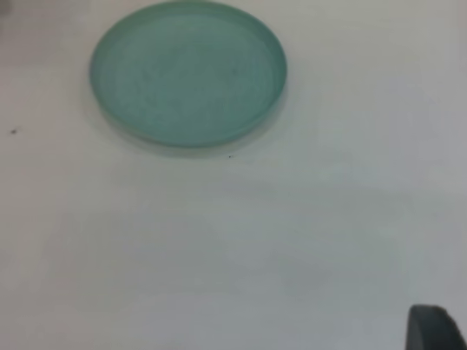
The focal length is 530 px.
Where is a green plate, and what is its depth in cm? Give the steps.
Position in the image: (187, 74)
Endpoints: (90, 74), (286, 74)
Size in the image = 286 − 90 = 196 px
Physical size ≈ 20.7 cm
Distance from the camera = focal length × physical size ÷ size in the image = 530 × 20.7 ÷ 196 = 56.0 cm
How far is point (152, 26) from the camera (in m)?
0.61
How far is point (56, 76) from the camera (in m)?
0.57
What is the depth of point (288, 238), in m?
0.48
